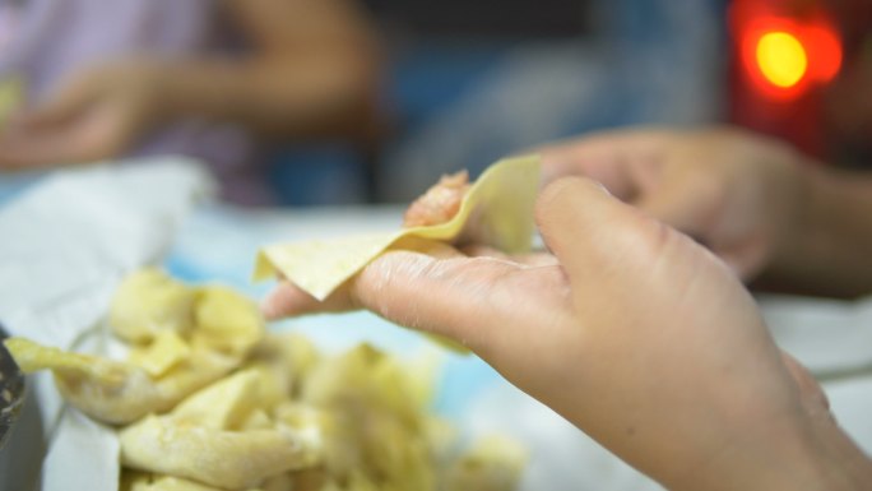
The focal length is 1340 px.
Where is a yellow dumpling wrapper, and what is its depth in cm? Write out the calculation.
Location: (471, 225)
Edges: (254, 278), (534, 194)
Apparent size = √((534 - 254)² + (278 - 194)²) = 292 px
Physical size ≈ 7.5 cm
Distance from the camera = focal length · physical size / apparent size = 1340 · 7.5 / 292 = 34.4 cm
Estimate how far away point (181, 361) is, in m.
0.348
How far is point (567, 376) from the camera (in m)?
0.283
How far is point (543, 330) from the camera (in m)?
0.283
